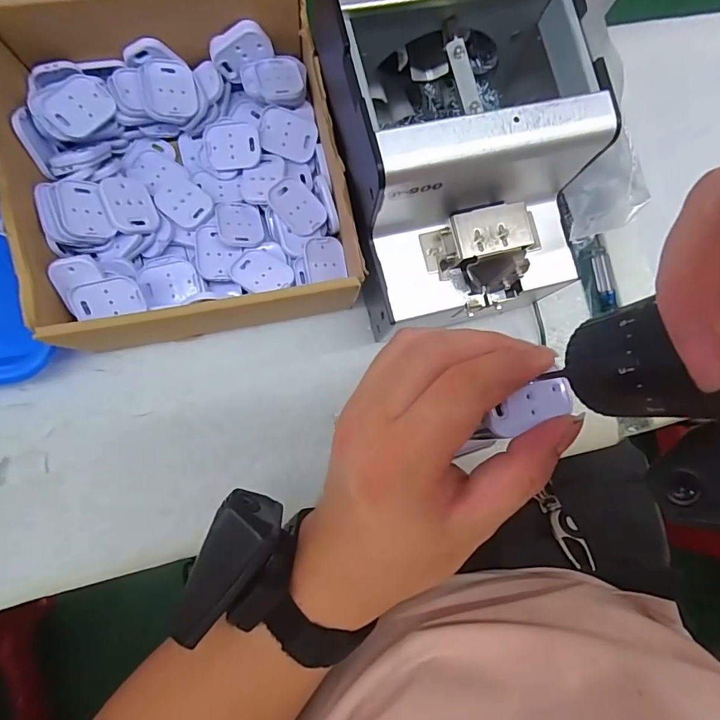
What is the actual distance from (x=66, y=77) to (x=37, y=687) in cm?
109.7

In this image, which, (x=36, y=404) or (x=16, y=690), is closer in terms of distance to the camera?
(x=36, y=404)

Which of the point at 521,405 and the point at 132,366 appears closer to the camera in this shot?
the point at 521,405

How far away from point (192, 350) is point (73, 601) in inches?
36.62

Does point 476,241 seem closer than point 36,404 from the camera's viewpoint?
Yes

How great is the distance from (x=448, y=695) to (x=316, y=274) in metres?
0.263

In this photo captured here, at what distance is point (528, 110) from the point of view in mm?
217

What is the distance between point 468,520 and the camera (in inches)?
7.21

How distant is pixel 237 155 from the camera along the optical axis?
1.067ft

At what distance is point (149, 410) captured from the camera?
321mm

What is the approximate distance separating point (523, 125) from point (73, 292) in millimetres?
265

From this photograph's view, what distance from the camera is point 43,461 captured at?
1.017 ft

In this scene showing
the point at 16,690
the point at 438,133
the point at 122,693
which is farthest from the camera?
the point at 16,690

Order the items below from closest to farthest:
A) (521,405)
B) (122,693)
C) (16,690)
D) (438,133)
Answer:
(521,405) < (438,133) < (122,693) < (16,690)

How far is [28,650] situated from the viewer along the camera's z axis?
2.908 ft

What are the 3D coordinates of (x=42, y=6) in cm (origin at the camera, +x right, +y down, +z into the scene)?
(-18.3, -20.5, 27.7)

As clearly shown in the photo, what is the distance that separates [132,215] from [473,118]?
223 millimetres

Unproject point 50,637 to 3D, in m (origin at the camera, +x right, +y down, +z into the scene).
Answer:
(-0.606, 0.545, 0.921)

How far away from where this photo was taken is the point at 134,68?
31.5 centimetres

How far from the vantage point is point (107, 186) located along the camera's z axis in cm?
30.5

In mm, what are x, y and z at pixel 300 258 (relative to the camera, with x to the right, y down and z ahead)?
(-40, -69, 318)

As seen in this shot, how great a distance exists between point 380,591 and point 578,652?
0.391 feet

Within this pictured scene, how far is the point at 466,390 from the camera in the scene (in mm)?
164
